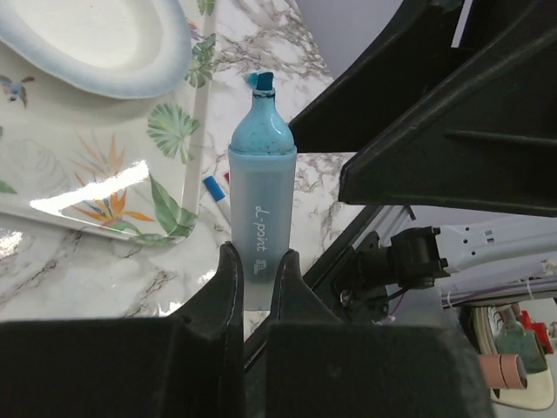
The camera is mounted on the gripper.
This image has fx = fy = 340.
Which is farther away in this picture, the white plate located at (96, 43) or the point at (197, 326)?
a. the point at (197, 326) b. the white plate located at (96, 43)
b
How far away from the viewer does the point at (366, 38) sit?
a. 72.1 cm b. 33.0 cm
a
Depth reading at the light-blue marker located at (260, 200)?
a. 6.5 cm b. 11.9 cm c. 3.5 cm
b
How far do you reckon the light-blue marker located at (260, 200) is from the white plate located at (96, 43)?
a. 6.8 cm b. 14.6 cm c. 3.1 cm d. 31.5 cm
d
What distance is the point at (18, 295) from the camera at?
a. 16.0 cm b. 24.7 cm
b
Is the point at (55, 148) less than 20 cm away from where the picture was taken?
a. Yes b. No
b
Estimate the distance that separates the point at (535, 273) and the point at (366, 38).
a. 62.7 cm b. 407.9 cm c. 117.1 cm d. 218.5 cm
a
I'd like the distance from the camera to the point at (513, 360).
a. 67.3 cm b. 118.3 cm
a
